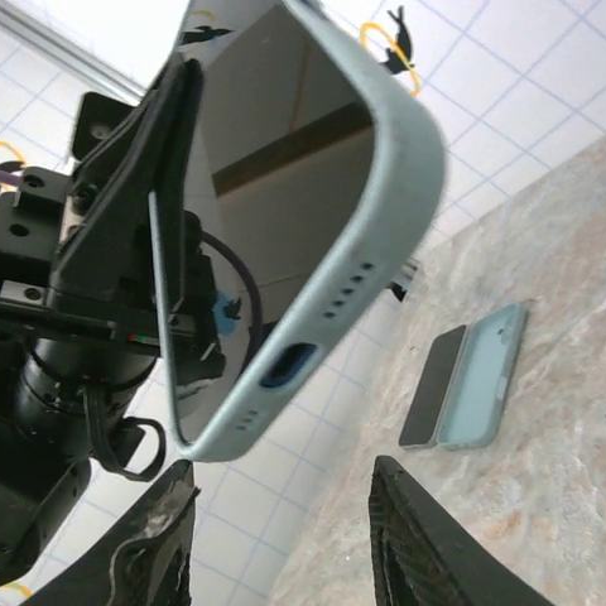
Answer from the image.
With x growing to the right, is centre_x minus the empty pale case at 484,378's x greater than zero? no
Measuring x from the photo's centre, increasing to the left, is the empty pale case at 484,378's horizontal error positive or negative? negative
Sorting detections by x descending, would the pale blue-green phone case at 394,240 come before or after an object sitting exactly at the image centre? before
